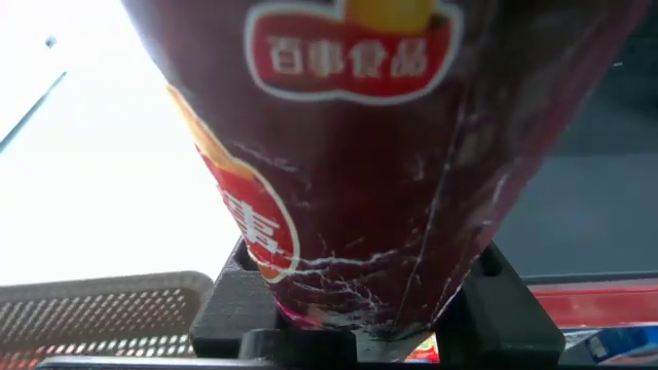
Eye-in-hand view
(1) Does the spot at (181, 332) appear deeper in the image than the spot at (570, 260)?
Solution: Yep.
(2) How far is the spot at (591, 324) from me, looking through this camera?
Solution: 27.5 centimeters.
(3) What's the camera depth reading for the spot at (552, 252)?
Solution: 27.9 centimeters.
